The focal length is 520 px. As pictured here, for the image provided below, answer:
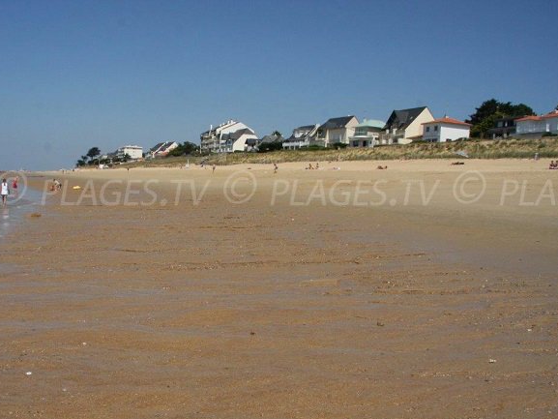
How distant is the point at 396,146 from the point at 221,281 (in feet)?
153

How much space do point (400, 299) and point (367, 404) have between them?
2404 millimetres

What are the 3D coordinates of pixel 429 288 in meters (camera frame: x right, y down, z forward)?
(1.72, 0.91, 5.94)

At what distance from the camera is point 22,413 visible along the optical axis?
3030mm

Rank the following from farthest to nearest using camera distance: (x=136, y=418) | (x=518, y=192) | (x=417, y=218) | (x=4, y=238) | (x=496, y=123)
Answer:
1. (x=496, y=123)
2. (x=518, y=192)
3. (x=417, y=218)
4. (x=4, y=238)
5. (x=136, y=418)

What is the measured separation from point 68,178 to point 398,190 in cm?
4464

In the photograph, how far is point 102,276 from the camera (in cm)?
664

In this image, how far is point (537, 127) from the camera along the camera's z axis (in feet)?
208

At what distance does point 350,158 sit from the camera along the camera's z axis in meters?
49.9

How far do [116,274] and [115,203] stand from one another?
42.2 feet

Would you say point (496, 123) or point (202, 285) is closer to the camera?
point (202, 285)

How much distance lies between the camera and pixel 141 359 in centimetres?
386

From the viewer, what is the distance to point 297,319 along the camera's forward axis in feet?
16.0

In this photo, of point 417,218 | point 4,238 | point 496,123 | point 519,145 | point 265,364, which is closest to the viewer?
point 265,364

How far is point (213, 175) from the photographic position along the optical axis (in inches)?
1613

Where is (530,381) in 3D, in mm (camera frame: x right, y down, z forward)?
(1696, 1162, 3524)

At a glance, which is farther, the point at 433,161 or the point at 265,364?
the point at 433,161

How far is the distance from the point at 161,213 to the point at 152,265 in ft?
25.4

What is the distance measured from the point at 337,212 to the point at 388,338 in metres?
9.89

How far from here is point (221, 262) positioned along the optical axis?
753 cm

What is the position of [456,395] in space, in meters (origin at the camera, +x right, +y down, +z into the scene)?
(1.14, 1.19, 3.34)

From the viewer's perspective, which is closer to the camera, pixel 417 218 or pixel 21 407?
pixel 21 407

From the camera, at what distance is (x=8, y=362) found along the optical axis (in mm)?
3745
